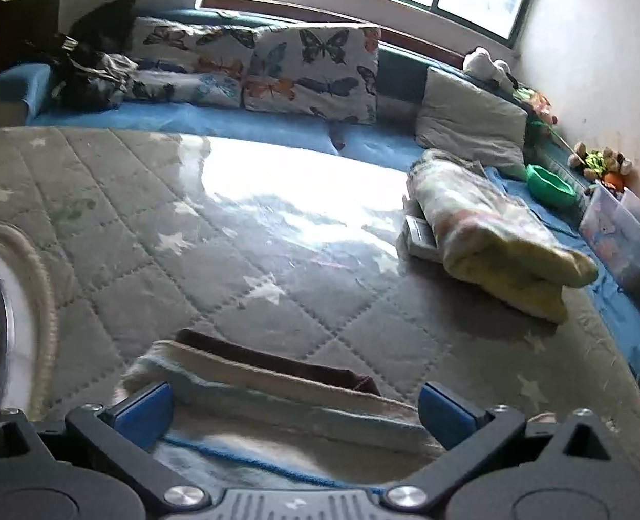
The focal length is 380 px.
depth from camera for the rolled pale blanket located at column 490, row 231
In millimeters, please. ~268 millimeters.
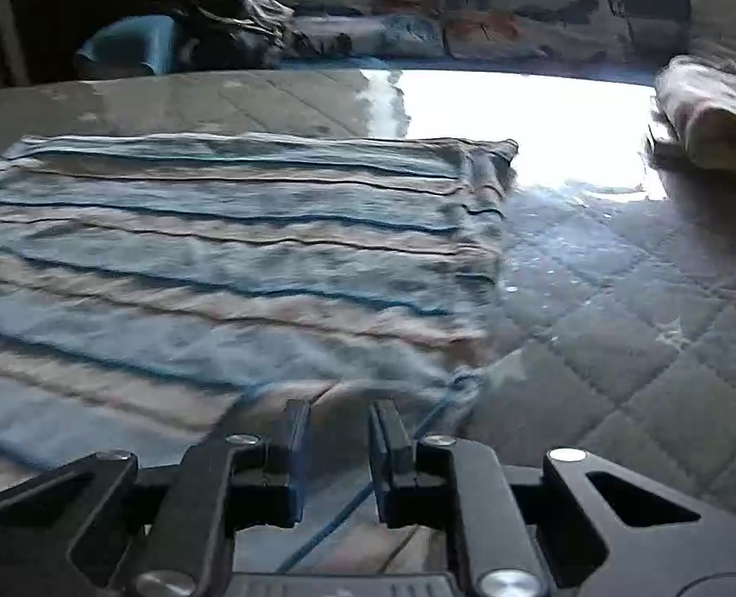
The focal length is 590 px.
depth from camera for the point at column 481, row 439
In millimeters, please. ~220 millimeters.
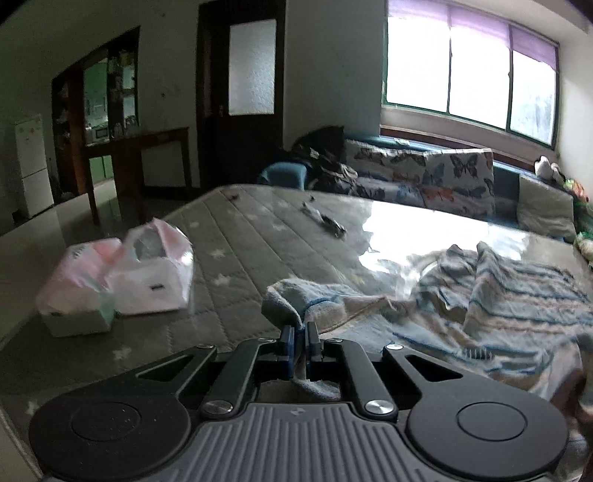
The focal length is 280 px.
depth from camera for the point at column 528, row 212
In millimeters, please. ~1534 millimeters.
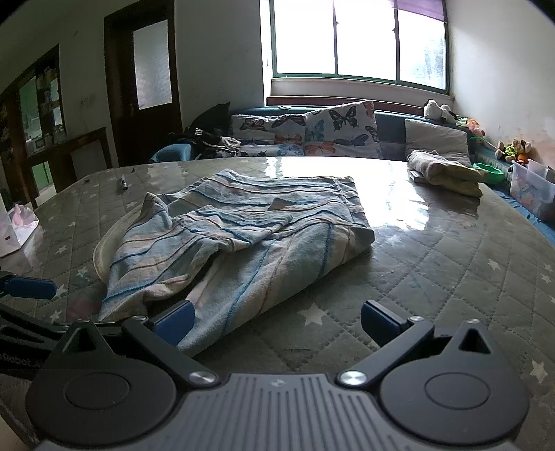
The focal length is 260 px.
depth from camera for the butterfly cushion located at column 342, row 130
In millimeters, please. ~1782 millimeters.
